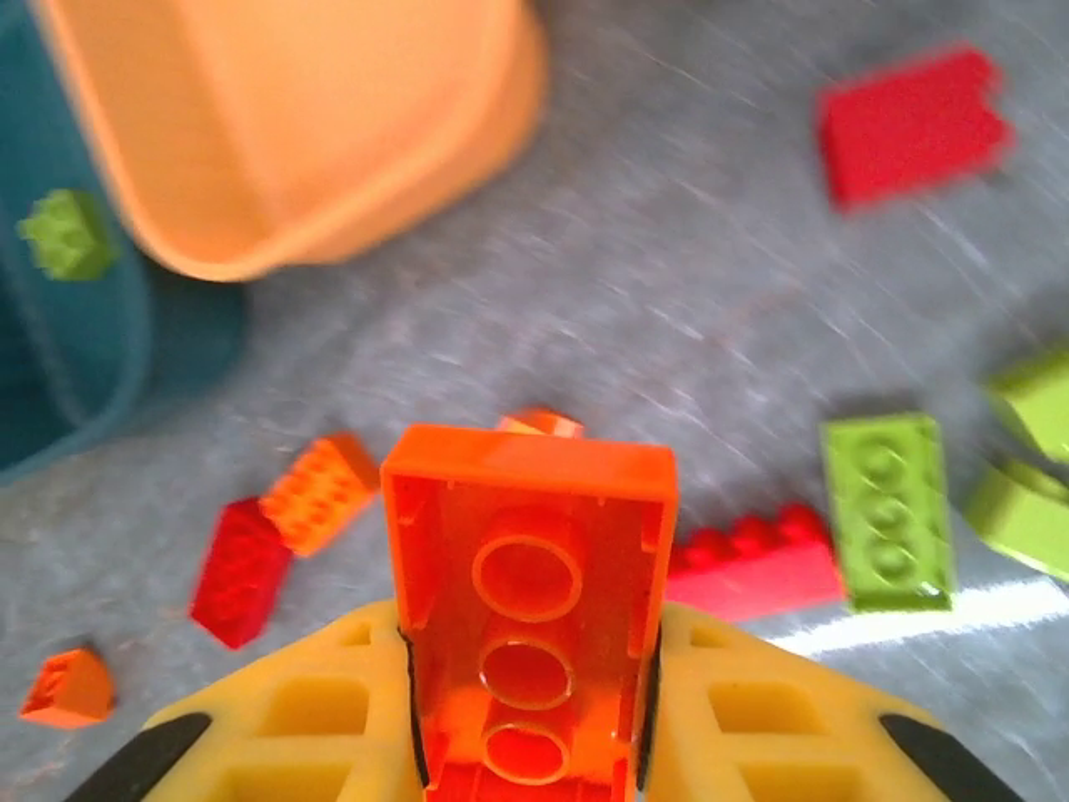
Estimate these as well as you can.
If a robot sorting these two by position mixed up its rule and ordered them right-to-left instead of left-to-right, which comes first, the red block @ (x=246, y=563) or the long green lego @ (x=886, y=472)?
the long green lego

Is the part of the orange tub @ (x=269, y=134) lost if only the left half of the frame is kept?
no

If a vertical line is drawn on the image halfway between the long green lego @ (x=886, y=472) and the orange lego @ (x=331, y=483), is the orange lego @ (x=331, y=483) to its left or right?
left

If only the left half of the picture were kept, would the orange lego @ (x=331, y=483) be cropped out?
no

If you push the red block @ (x=246, y=563) toward the centre of the photo, on which side of it are you, right or left?
left

